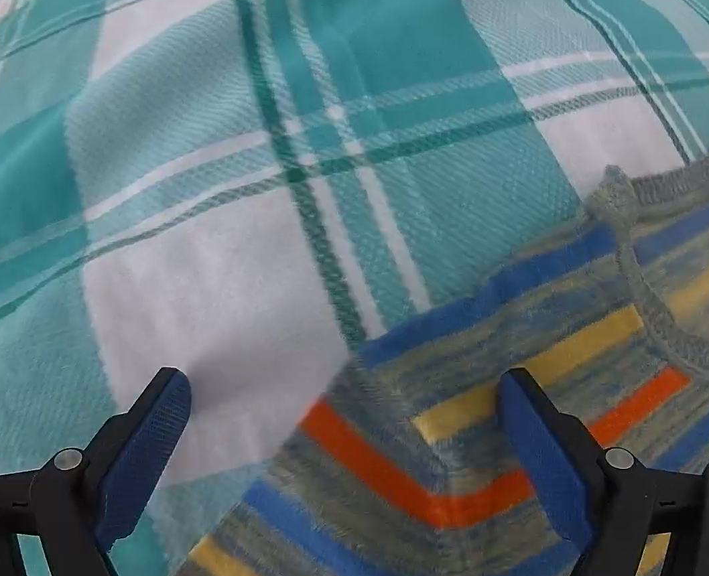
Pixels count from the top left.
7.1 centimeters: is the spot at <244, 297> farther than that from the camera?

Yes

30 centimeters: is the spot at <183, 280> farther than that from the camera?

No

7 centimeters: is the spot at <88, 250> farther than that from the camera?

Yes

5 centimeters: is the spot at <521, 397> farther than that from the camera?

Yes

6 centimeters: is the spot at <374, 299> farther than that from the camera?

Yes

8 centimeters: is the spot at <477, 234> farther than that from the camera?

Yes

